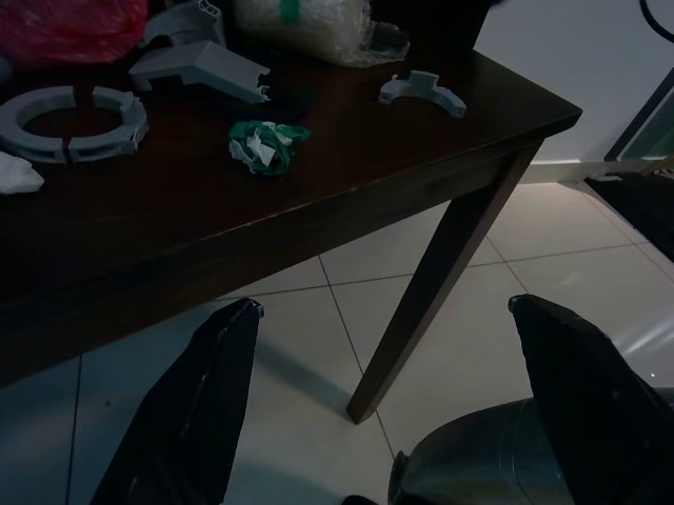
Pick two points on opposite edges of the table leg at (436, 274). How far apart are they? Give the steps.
Physical span: about 5.4 cm
Endpoints: (418, 264), (453, 285)
Apparent span = sqrt((453 - 418)^2 + (285 - 264)^2) = 41 px
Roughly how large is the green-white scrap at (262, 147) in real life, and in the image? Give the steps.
Physical span: about 3.9 cm
Endpoints: (227, 141), (294, 153)
Apparent span = sqrt((294 - 227)^2 + (153 - 141)^2) = 68 px
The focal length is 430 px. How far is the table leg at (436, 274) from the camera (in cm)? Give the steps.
Depth = focal length * physical span / apparent span = 430 * 5.4 / 41 = 56.6 cm
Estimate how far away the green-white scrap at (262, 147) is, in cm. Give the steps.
Depth = focal length * physical span / apparent span = 430 * 3.9 / 68 = 24.7 cm
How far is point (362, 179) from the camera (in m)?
0.274
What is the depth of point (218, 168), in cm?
25.2
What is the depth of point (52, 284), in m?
0.180
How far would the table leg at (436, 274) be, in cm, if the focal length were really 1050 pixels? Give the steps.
Depth = focal length * physical span / apparent span = 1050 * 5.4 / 41 = 138.3 cm
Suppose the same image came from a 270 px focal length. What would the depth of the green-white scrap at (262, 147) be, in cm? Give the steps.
Depth = focal length * physical span / apparent span = 270 * 3.9 / 68 = 15.5 cm
